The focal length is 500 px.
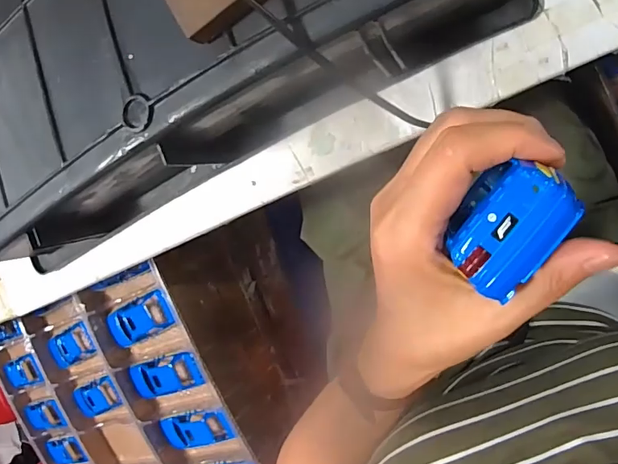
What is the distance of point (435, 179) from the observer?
16.5cm

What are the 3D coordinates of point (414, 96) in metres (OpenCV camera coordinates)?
(0.065, -0.082, 0.291)

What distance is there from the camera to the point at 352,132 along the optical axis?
1.009 feet

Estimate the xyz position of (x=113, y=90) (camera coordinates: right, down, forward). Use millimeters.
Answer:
(-110, -76, 252)

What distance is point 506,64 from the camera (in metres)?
0.270

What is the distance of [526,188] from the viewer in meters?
0.150

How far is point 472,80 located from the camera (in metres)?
0.278

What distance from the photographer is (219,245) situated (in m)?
0.663

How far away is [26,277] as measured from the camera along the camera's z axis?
43.8 centimetres

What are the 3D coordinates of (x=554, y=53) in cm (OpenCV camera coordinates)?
(14.9, -10.7, 26.1)

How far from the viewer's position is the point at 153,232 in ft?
1.232

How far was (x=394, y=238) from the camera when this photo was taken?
17.8 centimetres

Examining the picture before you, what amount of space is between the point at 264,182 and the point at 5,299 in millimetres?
335
